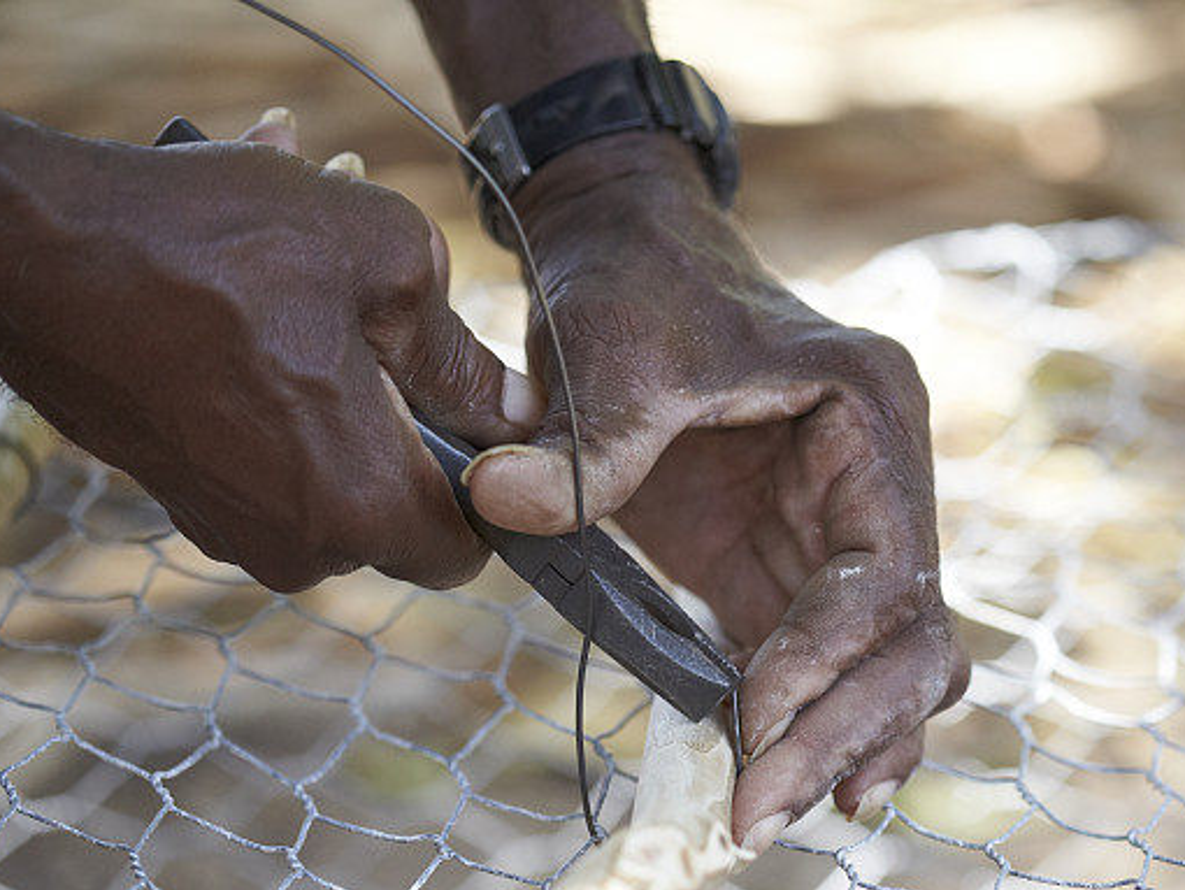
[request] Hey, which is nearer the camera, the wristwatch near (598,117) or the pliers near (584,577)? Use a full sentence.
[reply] For the wristwatch near (598,117) versus the pliers near (584,577), closer to the camera is the pliers.
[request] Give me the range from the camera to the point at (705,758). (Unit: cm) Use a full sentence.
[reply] The point at (705,758) is at a depth of 55.4 centimeters.
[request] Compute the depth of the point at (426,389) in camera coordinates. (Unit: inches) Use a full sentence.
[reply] The point at (426,389) appears at a camera distance of 21.1 inches.
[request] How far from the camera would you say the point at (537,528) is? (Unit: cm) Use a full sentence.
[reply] The point at (537,528) has a depth from the camera of 53.0 centimeters.
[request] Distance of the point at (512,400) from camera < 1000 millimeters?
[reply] yes
